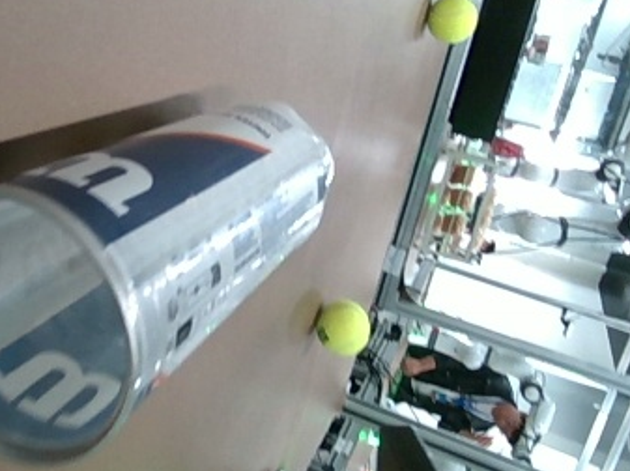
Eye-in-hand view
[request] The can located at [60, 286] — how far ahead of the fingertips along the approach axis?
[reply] 55 mm
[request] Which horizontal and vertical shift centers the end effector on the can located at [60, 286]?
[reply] left by 34 mm, up by 29 mm
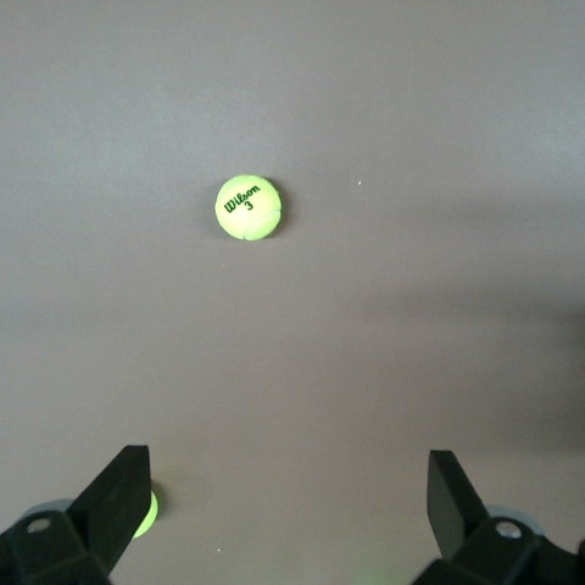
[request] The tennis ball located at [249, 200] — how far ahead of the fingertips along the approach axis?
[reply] 327 mm
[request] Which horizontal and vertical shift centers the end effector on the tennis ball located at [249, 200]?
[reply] left by 61 mm, up by 133 mm
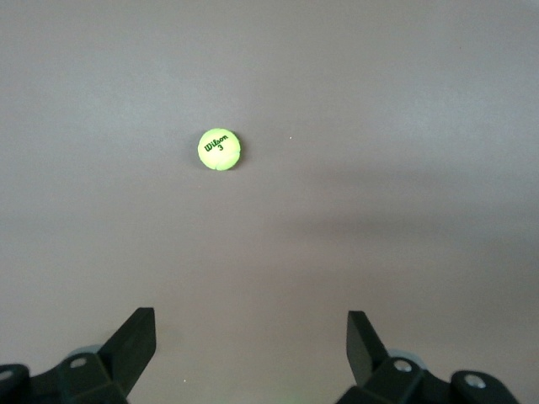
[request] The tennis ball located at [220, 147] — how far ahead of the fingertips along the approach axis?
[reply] 364 mm
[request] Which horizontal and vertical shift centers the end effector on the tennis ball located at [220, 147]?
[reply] left by 72 mm, up by 122 mm
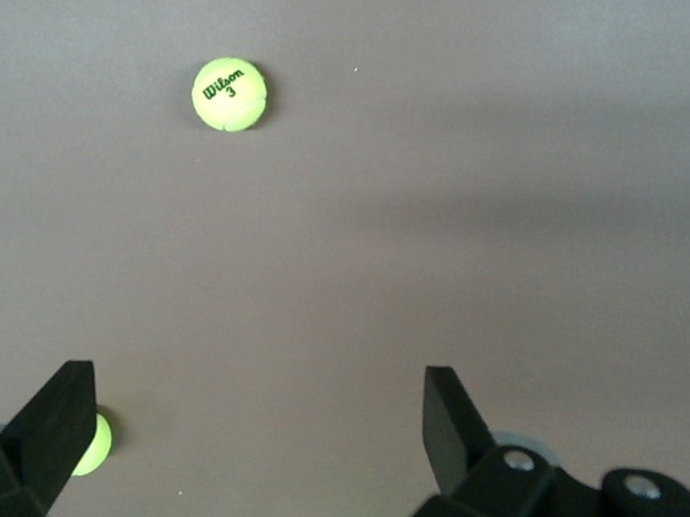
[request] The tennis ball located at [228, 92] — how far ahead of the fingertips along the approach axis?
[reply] 348 mm
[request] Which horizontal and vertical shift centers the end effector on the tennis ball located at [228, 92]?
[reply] left by 51 mm, up by 116 mm
